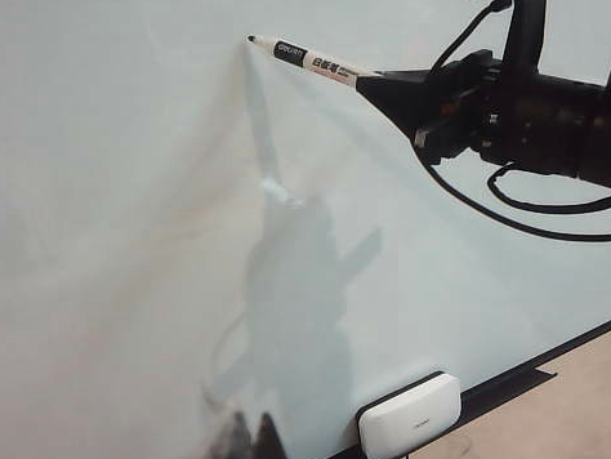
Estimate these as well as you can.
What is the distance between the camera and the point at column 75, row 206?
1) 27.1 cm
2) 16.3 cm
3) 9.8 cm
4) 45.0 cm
4
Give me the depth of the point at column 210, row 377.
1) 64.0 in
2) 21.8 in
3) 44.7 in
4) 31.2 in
2
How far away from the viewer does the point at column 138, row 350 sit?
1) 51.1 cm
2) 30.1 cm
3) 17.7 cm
1
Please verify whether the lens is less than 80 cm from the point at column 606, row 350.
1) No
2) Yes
1
